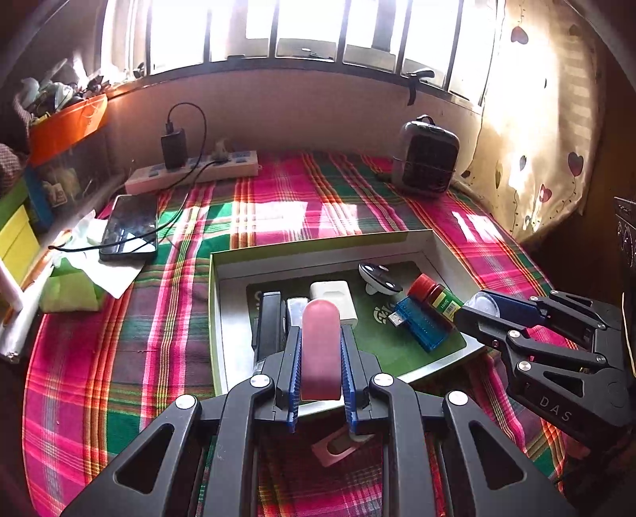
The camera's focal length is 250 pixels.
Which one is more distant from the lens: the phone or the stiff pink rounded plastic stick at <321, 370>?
The phone is further away.
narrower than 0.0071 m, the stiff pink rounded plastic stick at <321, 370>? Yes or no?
no
